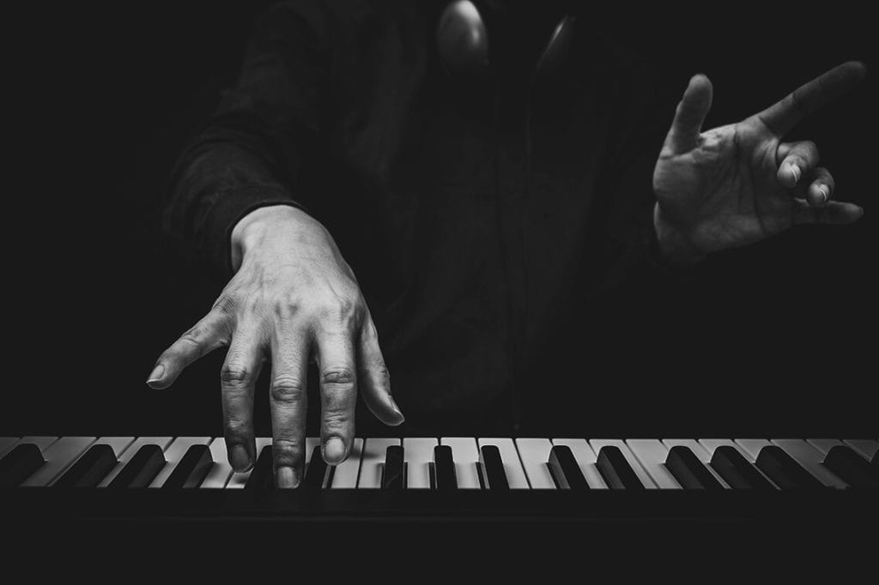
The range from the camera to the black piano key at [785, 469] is 49.9 cm.
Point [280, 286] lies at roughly 49.9 cm from the camera.
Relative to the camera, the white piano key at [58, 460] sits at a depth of 50.5 cm.
